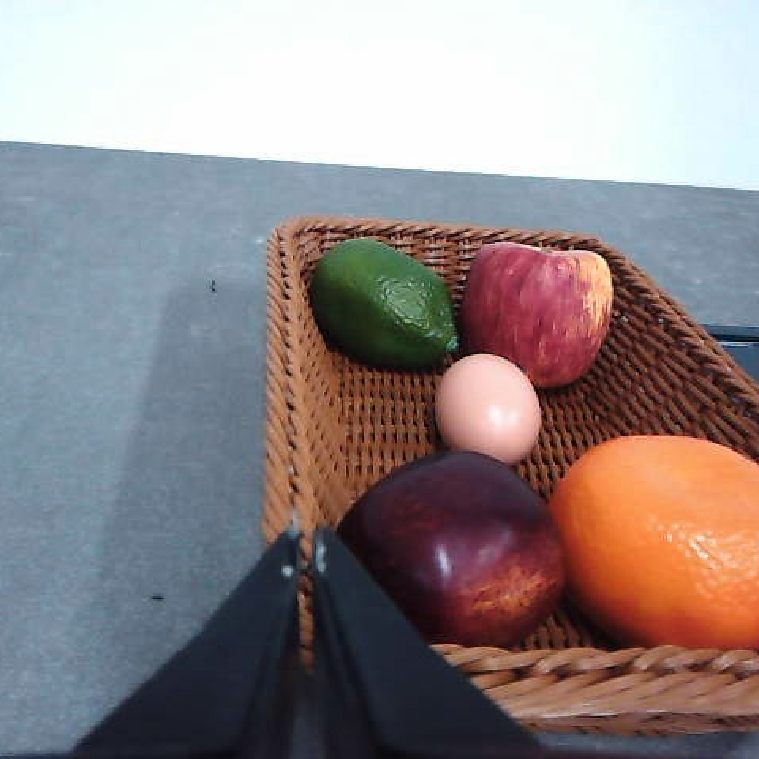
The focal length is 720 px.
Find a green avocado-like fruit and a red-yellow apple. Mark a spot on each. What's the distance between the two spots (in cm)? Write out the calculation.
Green avocado-like fruit: pixel (383, 302), depth ≈ 34.6 cm
Red-yellow apple: pixel (541, 310), depth ≈ 32.9 cm
Offset across the image ≈ 7.1 cm
Depth offset = 34.6 - 32.9 = 1.7 cm
Straight-line distance = √(offset across the image² + depth offset²) = √(7.1² + 1.7²) = 7.3 cm
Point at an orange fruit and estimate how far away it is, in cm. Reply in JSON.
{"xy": [680, 543], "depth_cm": 20.5}
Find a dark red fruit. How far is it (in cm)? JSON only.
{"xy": [459, 543], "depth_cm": 19.8}
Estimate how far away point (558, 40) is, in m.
0.66
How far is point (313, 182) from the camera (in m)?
0.66
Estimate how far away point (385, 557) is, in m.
0.20
